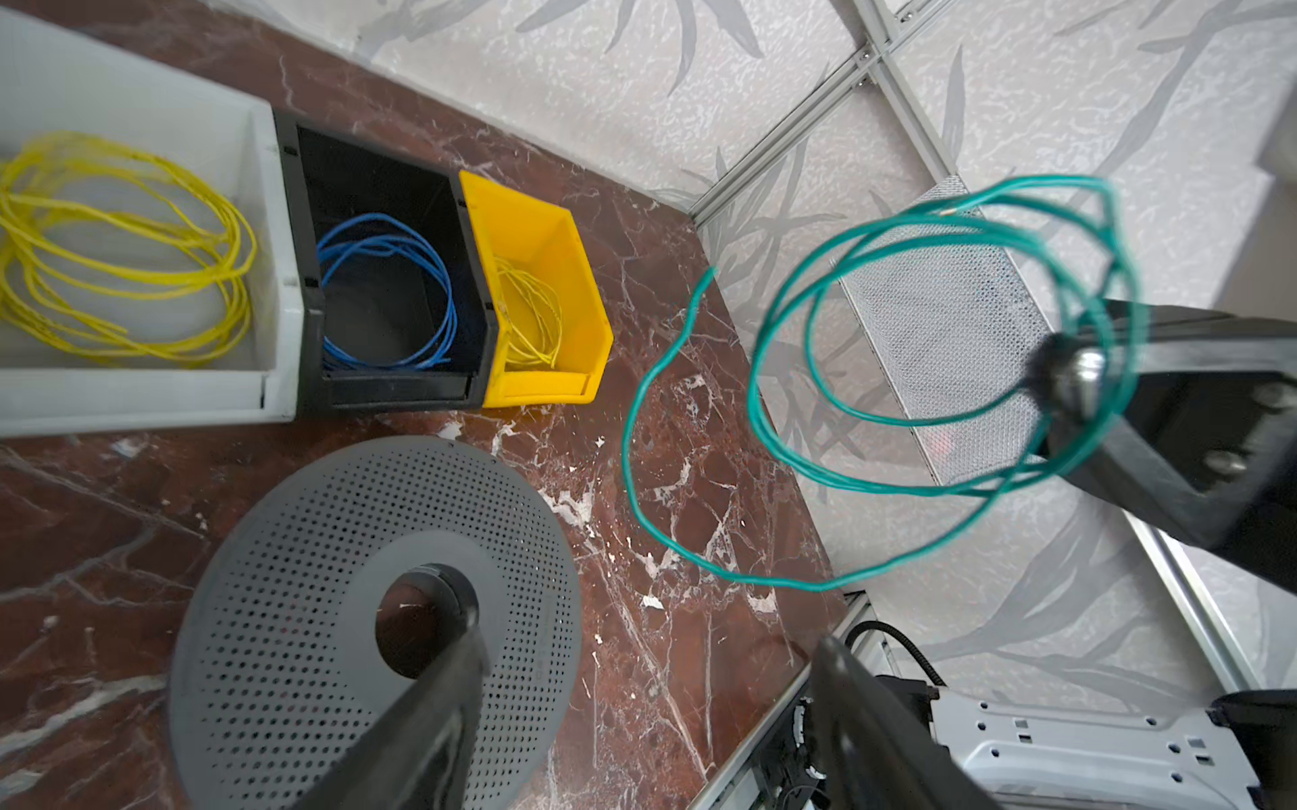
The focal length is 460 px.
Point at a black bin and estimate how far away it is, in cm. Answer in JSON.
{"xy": [380, 308], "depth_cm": 36.6}
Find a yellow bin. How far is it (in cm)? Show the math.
Position in the image: (524, 231)
Edges: (530, 196), (551, 402)
Size in the image = √((551 − 530)² + (402 − 196)²) = 207 px
Real size ≈ 18.6 cm
Distance from the camera = focal length × real size ÷ size in the image = 460 × 18.6 ÷ 207 = 41.3 cm
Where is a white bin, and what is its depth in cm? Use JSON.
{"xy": [245, 389], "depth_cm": 25.2}
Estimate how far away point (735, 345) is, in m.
0.802
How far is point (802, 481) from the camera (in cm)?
82.8
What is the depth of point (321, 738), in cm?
20.0
